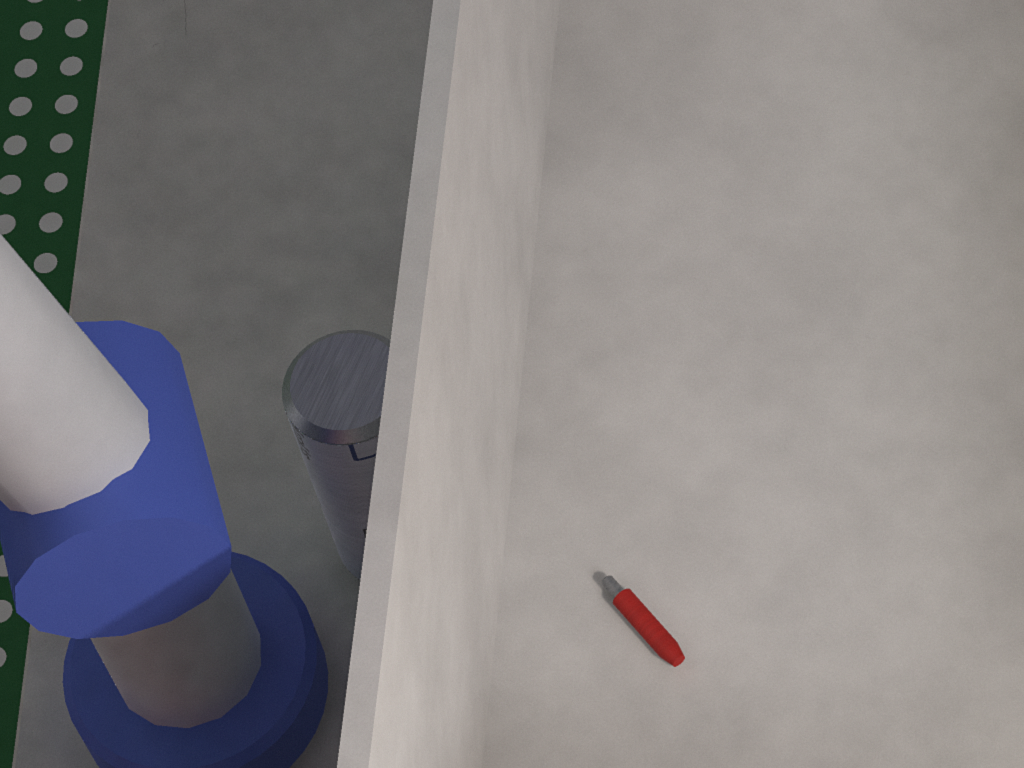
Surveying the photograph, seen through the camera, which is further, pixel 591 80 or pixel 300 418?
pixel 591 80

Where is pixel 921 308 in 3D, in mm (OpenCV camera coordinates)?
(180, -33, 1435)

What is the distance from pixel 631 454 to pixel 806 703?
0.142 metres

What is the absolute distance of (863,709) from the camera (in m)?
1.340

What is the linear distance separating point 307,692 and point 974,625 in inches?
10.92

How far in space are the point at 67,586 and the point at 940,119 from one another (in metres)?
0.499

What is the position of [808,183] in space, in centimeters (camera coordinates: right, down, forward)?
(13.4, -9.1, 147.6)

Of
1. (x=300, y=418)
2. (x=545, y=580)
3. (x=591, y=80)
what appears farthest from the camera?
(x=591, y=80)

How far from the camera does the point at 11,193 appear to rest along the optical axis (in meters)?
2.702

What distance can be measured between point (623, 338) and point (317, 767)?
0.781ft

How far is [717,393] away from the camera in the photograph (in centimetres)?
142.6

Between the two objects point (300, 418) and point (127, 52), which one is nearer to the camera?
point (300, 418)

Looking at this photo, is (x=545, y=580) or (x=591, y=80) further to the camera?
(x=591, y=80)

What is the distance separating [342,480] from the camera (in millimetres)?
1316

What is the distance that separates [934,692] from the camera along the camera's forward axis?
4.397 feet

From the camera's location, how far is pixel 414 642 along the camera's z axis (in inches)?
47.15

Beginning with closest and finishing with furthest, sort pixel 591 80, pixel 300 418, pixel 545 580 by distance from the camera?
1. pixel 300 418
2. pixel 545 580
3. pixel 591 80

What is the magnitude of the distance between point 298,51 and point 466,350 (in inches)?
12.00

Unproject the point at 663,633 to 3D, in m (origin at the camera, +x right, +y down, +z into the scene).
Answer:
(0.063, 0.104, 1.360)

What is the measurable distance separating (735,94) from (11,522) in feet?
1.517

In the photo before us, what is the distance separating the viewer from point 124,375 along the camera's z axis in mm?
1208

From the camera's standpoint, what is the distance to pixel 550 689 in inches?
53.68

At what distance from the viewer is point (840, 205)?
146.8cm
